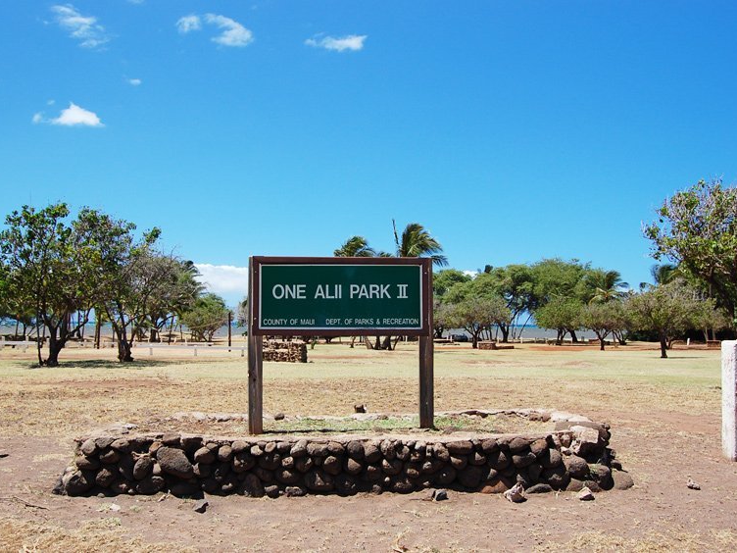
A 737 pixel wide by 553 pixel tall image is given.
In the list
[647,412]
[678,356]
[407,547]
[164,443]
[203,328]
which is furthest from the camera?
[203,328]

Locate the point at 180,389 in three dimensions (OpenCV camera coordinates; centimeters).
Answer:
(-468, 282, 1614)

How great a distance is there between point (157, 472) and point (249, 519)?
47.2 inches

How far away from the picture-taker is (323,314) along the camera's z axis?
774 cm

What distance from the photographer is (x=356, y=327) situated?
7706mm

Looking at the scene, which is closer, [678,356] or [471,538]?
[471,538]

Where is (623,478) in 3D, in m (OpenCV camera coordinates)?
(2.64, 2.10, 6.83)

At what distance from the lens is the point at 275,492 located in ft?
20.6

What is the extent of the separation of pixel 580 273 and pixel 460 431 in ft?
251

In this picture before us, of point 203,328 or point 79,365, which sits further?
point 203,328

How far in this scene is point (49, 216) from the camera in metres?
26.1

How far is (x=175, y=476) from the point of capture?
20.6 feet

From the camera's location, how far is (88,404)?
42.4 ft

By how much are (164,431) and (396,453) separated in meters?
2.63

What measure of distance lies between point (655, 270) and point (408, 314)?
3002 inches

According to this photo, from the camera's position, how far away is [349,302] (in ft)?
25.6

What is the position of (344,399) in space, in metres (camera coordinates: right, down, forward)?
(-0.52, 2.67, 14.13)

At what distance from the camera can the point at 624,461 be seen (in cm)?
796

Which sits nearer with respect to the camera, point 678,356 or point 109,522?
point 109,522

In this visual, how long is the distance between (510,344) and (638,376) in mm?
40583

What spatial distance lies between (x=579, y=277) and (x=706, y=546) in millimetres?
77174

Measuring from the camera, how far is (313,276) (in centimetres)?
777

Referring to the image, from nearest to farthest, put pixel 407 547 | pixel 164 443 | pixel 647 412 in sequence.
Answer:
pixel 407 547 < pixel 164 443 < pixel 647 412
